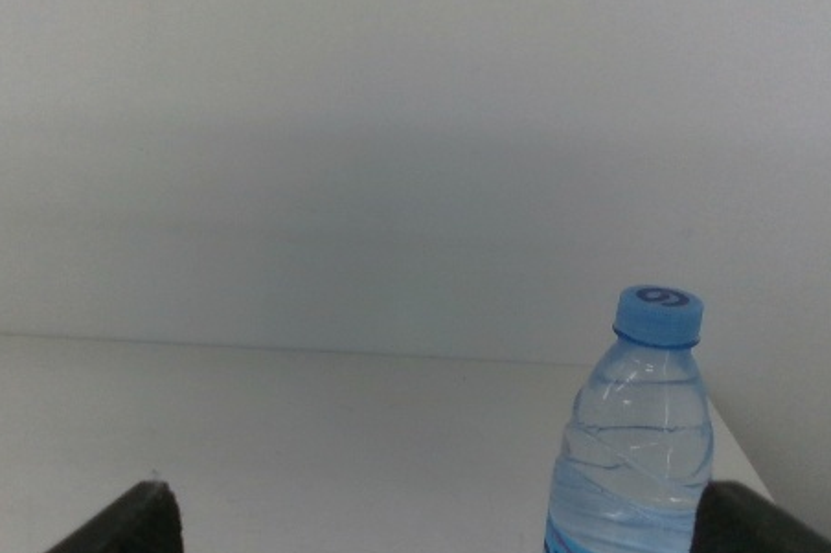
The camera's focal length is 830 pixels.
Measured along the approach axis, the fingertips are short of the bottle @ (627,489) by 186 millimeters.
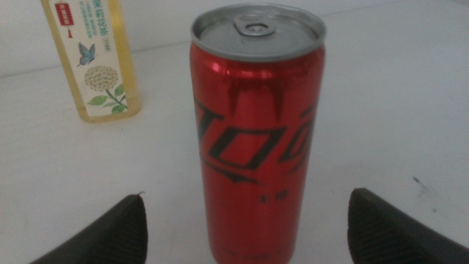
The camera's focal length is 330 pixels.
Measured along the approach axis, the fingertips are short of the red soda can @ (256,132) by 27 millimeters.
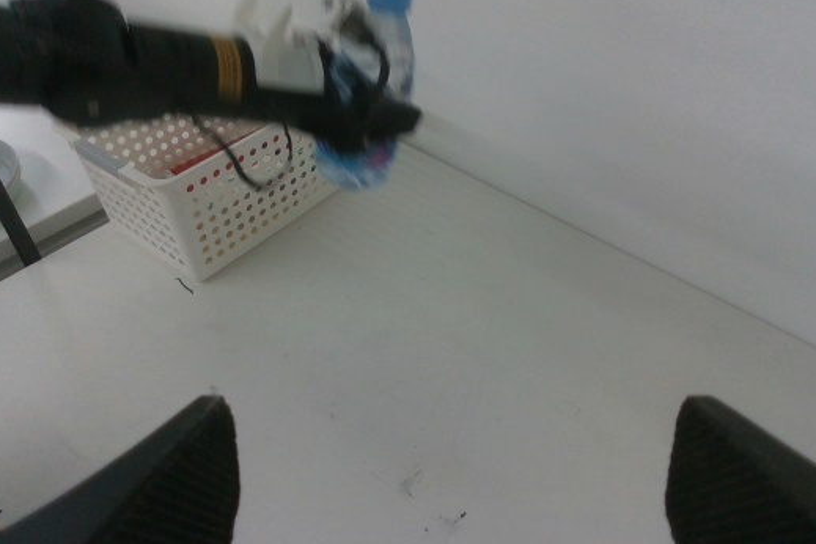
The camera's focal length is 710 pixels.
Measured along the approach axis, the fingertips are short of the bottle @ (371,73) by 392 millimeters.
